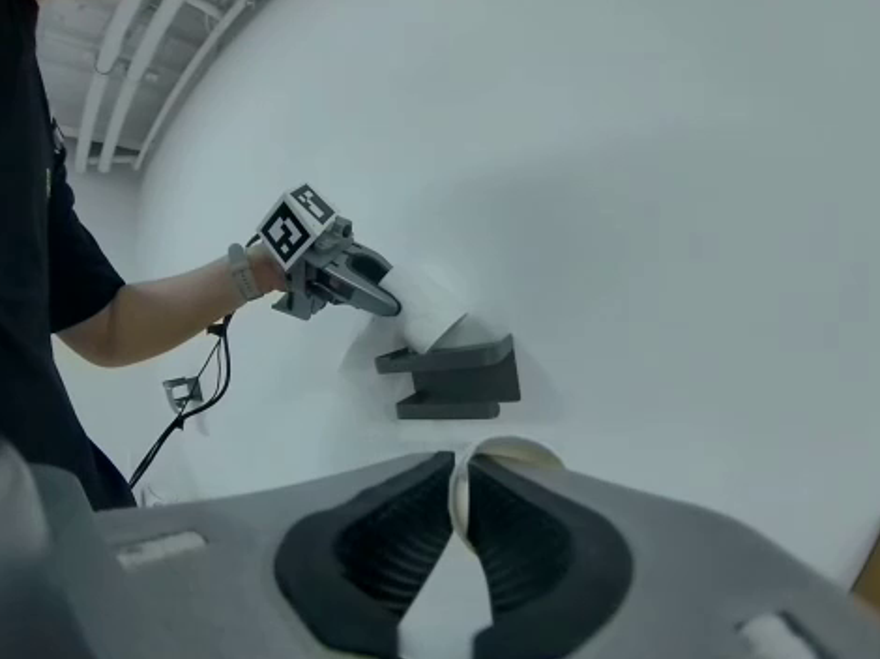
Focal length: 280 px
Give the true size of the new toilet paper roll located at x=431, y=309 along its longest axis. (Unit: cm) Looks like 10.4cm.
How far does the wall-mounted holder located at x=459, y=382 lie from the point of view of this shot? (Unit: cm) Somewhere near 42.1cm.
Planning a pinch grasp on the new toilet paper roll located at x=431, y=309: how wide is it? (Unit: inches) Something like 2.7in.
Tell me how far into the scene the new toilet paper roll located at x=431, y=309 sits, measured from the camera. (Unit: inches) I'd estimate 13.3in.
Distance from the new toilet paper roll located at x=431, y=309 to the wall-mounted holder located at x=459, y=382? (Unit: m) 0.142m
